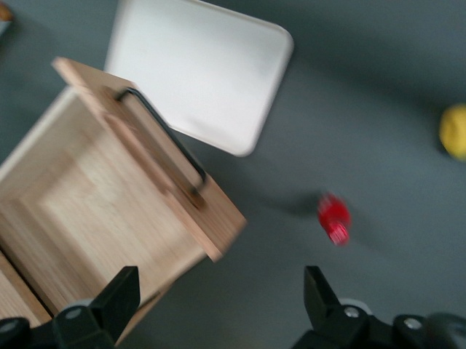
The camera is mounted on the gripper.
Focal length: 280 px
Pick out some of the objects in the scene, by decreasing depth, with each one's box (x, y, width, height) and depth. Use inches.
- white tray: [106, 0, 187, 156]; 23.4 in
- red bottle: [318, 194, 33, 51]; 18.0 in
- wooden drawer: [0, 58, 245, 255]; 16.1 in

